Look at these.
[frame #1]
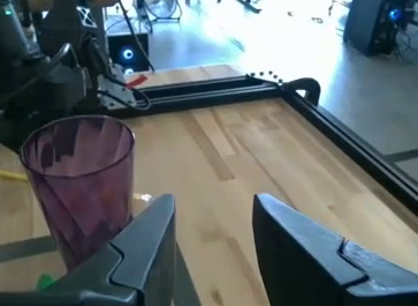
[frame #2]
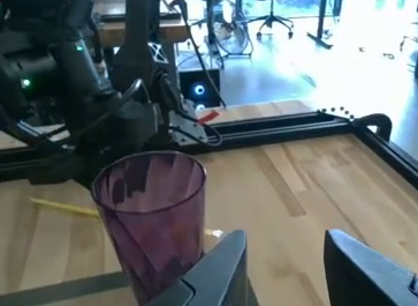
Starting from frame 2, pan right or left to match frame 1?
Right.
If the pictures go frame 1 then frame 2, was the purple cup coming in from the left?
Yes.
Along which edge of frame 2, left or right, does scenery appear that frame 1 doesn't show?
Left.
